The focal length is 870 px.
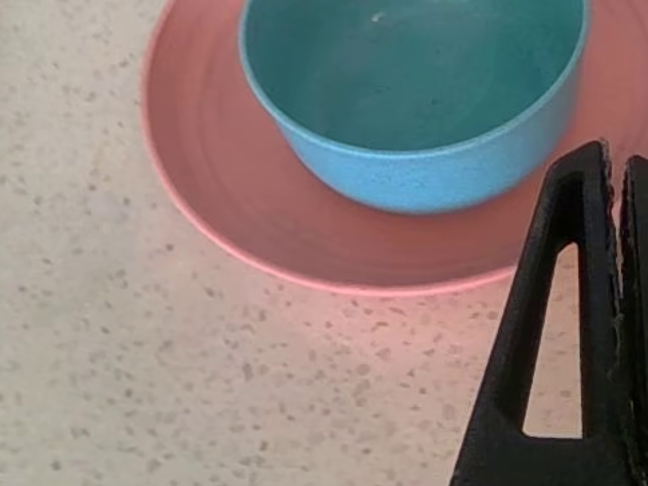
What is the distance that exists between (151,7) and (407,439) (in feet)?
0.718

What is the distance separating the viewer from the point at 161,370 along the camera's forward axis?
30.8 cm

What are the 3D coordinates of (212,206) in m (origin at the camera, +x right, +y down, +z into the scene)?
(-0.035, -0.012, 0.303)

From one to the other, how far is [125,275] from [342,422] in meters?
0.098

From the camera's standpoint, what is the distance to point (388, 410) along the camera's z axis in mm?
282

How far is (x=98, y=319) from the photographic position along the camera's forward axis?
1.061ft

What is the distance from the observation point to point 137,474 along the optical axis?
29.3 centimetres

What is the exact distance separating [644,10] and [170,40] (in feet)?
0.578

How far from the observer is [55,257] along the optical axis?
340 millimetres

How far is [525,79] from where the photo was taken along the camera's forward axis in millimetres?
307

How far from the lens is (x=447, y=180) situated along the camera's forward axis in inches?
10.68

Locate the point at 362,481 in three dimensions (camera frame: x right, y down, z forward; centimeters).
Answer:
(1.3, 7.3, 27.3)

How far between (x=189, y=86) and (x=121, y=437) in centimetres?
12.6

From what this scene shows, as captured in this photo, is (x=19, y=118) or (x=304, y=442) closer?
(x=304, y=442)

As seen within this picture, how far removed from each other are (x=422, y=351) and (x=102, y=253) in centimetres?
12.3

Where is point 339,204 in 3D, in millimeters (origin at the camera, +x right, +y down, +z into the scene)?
(6, -13, 306)

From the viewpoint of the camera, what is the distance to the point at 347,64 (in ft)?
1.086

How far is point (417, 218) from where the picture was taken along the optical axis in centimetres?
29.6
